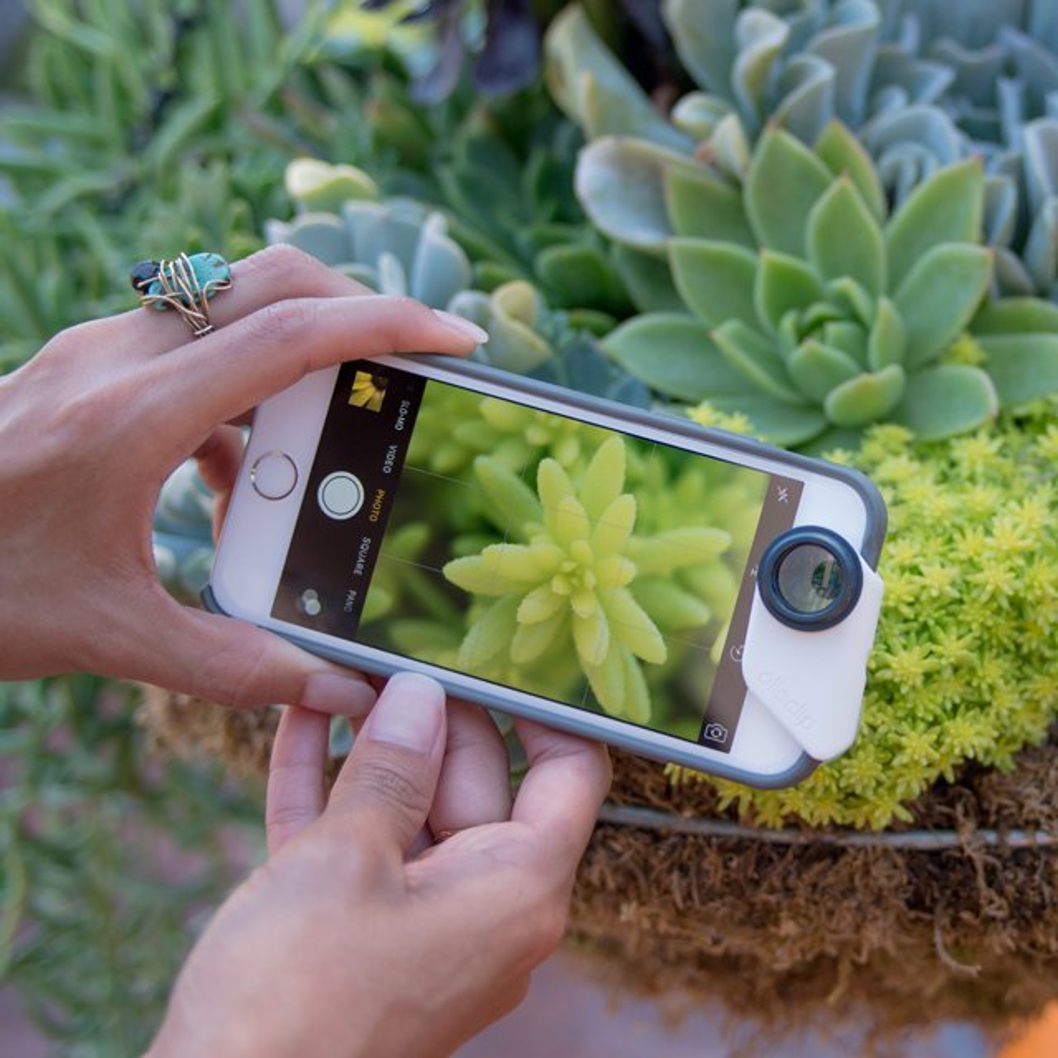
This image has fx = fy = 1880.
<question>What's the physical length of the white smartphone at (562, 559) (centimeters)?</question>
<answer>14.5 cm.</answer>
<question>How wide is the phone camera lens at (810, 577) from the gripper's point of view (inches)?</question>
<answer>0.9 in.</answer>
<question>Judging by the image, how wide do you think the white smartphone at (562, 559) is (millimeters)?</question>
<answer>72 mm.</answer>
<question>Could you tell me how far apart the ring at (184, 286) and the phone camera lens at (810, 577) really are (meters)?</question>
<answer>0.149 m.</answer>
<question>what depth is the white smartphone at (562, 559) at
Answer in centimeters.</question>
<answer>41.8 cm.</answer>
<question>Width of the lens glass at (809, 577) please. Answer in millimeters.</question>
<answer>15 mm.</answer>
